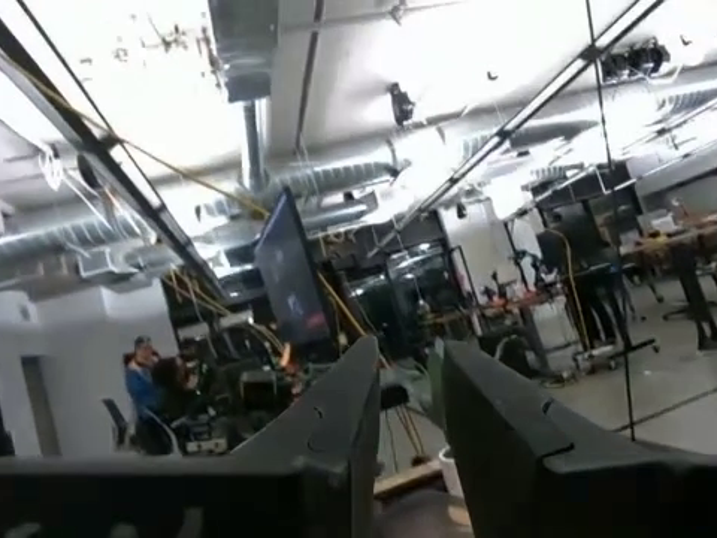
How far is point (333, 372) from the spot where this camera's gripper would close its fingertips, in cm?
3.0

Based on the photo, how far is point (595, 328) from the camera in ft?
13.956

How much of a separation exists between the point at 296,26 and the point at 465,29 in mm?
1166

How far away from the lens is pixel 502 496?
75 mm

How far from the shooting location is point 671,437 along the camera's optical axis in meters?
2.522

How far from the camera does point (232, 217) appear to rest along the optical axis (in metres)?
4.644

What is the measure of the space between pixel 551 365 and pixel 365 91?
285.2 cm

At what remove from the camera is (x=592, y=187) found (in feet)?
16.079

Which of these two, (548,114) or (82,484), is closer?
(82,484)

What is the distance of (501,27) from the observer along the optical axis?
3.300 m

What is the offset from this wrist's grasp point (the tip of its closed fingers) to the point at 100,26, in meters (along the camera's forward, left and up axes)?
(2.396, 1.335, 1.265)

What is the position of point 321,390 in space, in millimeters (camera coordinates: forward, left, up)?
(76, 6, -19)

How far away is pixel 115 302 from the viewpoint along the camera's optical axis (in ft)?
15.880

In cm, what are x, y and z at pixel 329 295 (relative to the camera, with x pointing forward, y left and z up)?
(119.2, 7.1, -6.4)

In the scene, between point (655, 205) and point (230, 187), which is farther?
point (655, 205)

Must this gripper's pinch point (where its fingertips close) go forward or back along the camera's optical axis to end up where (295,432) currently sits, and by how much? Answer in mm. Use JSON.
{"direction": "back", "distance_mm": 45}

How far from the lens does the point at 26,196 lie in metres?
3.851

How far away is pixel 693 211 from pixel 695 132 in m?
0.799

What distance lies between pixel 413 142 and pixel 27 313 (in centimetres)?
403.6

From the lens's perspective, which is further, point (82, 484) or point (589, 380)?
point (589, 380)

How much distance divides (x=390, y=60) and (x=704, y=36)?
290.4cm

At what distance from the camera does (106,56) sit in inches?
105.46

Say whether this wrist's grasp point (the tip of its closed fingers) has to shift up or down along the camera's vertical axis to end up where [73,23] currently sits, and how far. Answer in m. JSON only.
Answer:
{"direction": "up", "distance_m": 1.248}

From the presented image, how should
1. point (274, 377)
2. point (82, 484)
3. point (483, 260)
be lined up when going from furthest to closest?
point (483, 260) > point (274, 377) > point (82, 484)

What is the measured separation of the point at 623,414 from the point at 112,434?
14.090 ft

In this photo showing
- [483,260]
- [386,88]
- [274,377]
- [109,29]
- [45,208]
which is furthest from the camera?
[483,260]

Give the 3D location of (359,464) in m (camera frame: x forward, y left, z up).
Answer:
(0.071, 0.000, -0.029)
